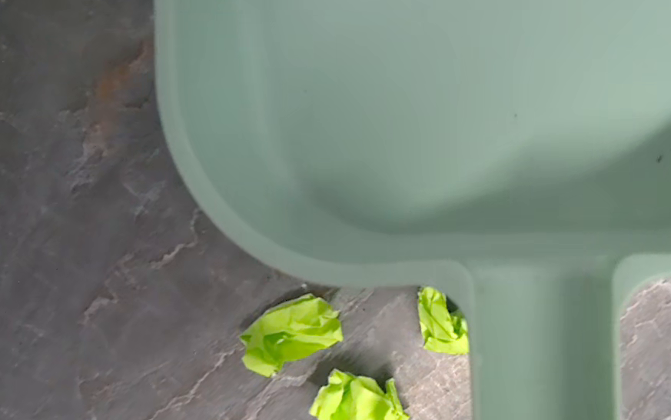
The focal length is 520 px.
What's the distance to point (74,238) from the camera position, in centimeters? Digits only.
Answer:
20.1
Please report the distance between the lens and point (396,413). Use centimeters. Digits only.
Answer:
18.0
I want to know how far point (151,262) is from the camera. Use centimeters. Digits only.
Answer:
19.8
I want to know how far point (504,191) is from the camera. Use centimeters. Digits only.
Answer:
12.0
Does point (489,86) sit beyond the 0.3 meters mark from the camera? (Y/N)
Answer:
N
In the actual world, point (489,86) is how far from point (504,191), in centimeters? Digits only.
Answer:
2.4
